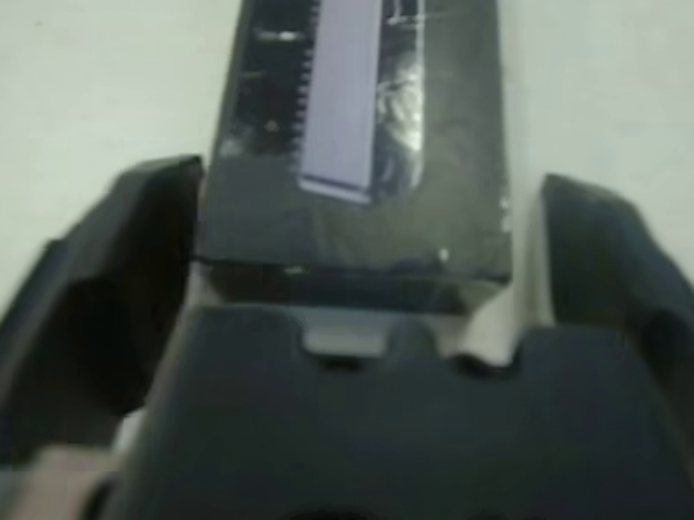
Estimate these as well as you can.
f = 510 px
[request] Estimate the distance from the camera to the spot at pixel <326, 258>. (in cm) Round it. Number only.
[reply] 9
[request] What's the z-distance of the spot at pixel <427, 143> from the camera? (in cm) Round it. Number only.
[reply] 9
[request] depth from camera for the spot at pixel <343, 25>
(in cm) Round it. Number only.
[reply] 10
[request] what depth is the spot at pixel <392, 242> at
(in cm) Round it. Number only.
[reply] 9
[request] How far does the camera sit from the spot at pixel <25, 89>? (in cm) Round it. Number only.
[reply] 12
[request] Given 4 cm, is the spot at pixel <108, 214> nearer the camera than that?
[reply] No.
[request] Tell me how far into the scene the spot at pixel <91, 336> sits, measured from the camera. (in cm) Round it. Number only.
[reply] 8
